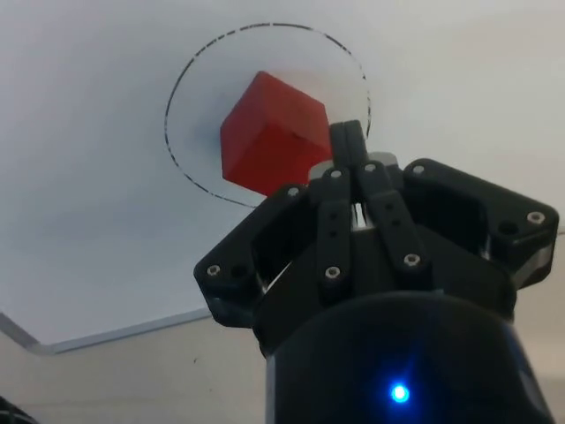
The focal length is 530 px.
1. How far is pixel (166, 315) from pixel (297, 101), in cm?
27.9 centimeters
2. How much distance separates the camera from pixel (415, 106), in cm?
35.4 centimeters
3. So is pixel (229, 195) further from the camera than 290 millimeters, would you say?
yes
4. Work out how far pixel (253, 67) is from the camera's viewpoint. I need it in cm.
31.9 centimeters
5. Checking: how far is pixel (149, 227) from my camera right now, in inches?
16.4 inches
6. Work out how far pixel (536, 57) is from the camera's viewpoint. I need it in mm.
335 millimeters
